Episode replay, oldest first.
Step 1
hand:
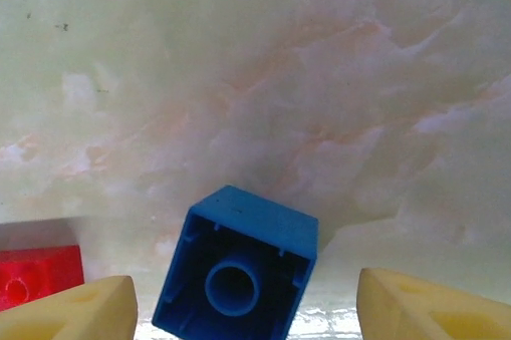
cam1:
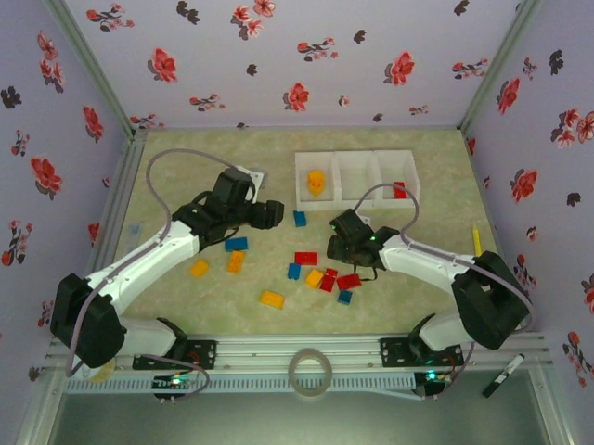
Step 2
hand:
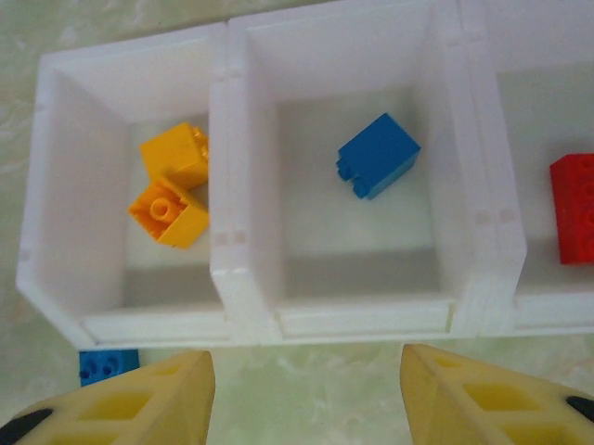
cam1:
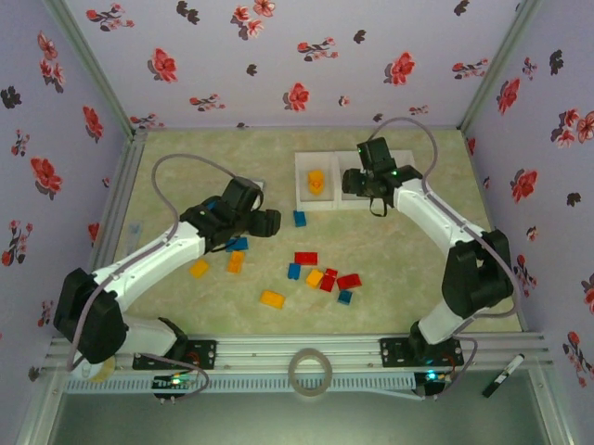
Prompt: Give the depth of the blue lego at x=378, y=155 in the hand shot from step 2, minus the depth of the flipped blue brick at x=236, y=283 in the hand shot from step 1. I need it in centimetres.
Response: 12 cm

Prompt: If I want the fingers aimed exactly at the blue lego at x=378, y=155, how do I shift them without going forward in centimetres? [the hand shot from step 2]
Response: 5 cm to the right; 2 cm up

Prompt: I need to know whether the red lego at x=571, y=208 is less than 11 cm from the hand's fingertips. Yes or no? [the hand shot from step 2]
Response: no

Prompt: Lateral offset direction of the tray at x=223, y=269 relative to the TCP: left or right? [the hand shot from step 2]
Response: left

